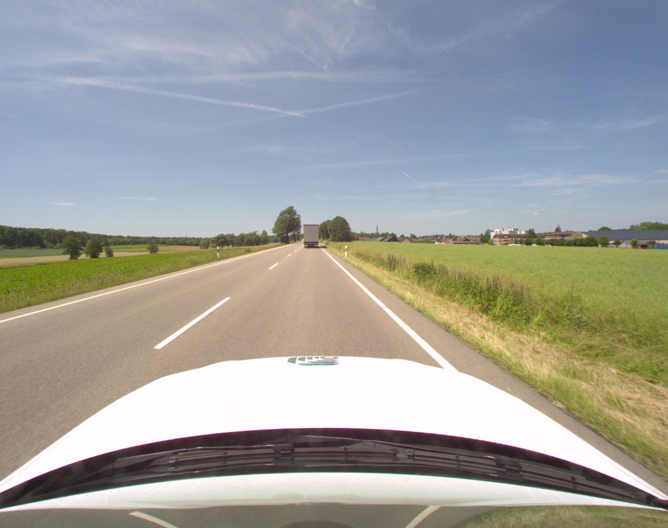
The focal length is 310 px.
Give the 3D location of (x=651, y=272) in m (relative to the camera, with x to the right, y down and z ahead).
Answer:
(12.97, 0.27, 14.13)

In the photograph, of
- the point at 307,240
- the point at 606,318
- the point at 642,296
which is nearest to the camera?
the point at 606,318

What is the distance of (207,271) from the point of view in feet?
49.0

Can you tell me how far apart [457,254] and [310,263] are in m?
12.5

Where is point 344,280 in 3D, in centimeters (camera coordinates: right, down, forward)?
(33, 57, 1173)

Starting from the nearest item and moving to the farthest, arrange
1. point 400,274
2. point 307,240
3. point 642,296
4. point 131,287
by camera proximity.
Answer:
point 642,296 < point 131,287 < point 400,274 < point 307,240

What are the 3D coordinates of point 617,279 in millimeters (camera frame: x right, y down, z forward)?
(9061, 460, 10985)

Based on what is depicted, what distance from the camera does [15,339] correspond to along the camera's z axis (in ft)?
15.4

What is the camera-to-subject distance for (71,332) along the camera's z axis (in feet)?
16.8

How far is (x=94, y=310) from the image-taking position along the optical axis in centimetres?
676

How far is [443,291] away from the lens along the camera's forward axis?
10605 mm

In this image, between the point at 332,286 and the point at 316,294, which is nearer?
the point at 316,294

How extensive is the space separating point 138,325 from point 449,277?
9097mm

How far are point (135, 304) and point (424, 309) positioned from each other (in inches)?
265

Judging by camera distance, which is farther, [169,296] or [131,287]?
[131,287]

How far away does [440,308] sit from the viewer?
709 centimetres

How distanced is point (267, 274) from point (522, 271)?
10.7 m

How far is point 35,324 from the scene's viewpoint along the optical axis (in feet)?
18.4

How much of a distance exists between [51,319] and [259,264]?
12946mm

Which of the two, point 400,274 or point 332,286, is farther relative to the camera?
point 400,274

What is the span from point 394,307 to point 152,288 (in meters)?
7.76

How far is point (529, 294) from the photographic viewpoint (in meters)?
9.01

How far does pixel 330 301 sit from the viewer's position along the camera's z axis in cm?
780
